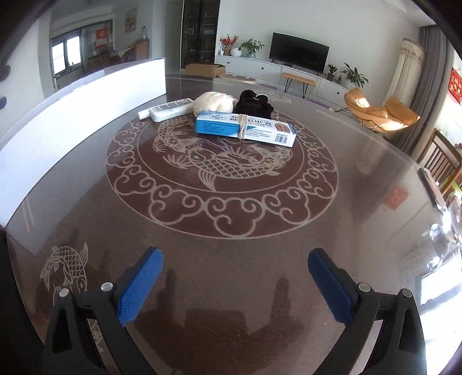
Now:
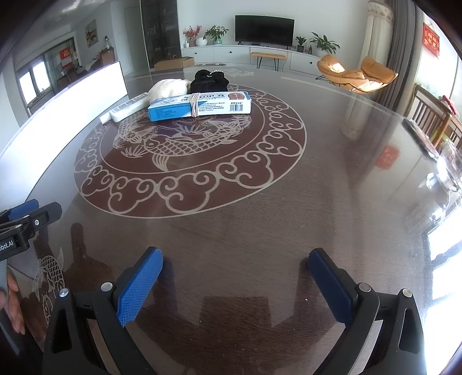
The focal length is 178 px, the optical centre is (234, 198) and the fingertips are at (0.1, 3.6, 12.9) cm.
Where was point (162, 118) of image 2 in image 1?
[208, 132]
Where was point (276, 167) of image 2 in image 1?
[313, 207]
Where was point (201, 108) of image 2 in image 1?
[248, 132]
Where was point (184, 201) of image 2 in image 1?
[232, 225]
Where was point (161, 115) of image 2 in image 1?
[208, 129]
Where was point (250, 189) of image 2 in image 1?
[291, 224]
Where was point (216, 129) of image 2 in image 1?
[261, 157]
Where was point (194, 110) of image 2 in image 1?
[242, 133]
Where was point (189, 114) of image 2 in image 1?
[236, 135]
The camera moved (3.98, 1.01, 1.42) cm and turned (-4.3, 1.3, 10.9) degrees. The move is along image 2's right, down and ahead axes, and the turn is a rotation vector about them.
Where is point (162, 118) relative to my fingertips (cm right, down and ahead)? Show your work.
Match in image 1: (208, 132)
Lens distortion: too large to triangulate
Depth ≈ 21.6 cm
Right of the camera ≈ -10.0 cm
Down from the camera ≈ -11.2 cm
From the fingertips = (right, down, depth) - fingertips = (-10.0, -11.2, 21.6) - (0.1, 3.6, 12.9) = (-10.1, -14.8, 8.7) cm
Between the fingers? no
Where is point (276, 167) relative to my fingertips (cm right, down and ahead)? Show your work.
Match in image 1: (313, 207)
Lens distortion: too large to triangulate
Depth ≈ 16.7 cm
Right of the camera ≈ 4.1 cm
Down from the camera ≈ -3.0 cm
From the fingertips = (right, down, depth) - fingertips = (4.1, -3.0, 16.7) - (0.1, 3.6, 12.9) = (4.0, -6.6, 3.8) cm
Between the fingers? no
